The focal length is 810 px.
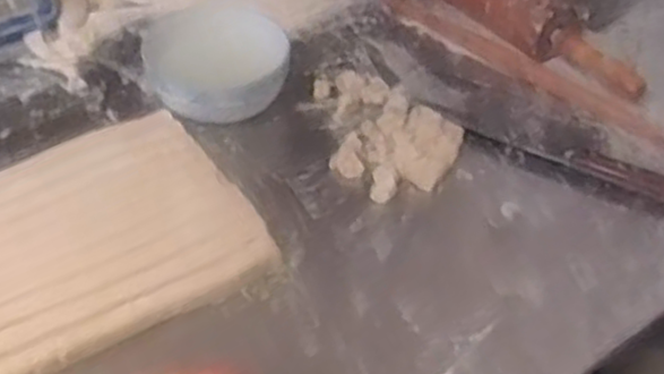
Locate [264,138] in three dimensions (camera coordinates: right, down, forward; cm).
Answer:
(-7.2, -5.3, 87.3)

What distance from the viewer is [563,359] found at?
2.211 ft

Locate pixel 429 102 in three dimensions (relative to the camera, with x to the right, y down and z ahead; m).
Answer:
(0.112, -0.097, 0.915)

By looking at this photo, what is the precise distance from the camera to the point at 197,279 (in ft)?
2.31

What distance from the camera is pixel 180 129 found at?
829 mm

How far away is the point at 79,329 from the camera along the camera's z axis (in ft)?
2.18

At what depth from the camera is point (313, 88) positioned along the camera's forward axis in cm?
93.8

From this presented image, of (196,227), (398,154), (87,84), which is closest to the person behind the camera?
(196,227)

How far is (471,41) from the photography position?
1.01m

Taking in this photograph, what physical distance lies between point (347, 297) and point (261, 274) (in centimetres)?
7.9

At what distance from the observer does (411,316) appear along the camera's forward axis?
0.70 meters

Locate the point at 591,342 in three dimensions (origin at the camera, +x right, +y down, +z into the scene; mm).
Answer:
(224, 134, 691)

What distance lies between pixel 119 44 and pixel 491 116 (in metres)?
0.46

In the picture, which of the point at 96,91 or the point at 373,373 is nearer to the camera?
the point at 373,373

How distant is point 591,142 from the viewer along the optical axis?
0.87 m

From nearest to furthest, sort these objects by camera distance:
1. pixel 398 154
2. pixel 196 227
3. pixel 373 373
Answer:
pixel 373 373 → pixel 196 227 → pixel 398 154

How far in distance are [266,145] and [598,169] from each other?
1.165 feet

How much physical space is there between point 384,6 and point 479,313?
0.53 meters

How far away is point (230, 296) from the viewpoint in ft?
2.31

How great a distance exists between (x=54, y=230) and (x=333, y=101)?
1.118 ft

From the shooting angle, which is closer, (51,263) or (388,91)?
(51,263)

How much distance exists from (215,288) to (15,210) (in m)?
0.19

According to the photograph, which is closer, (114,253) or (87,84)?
(114,253)
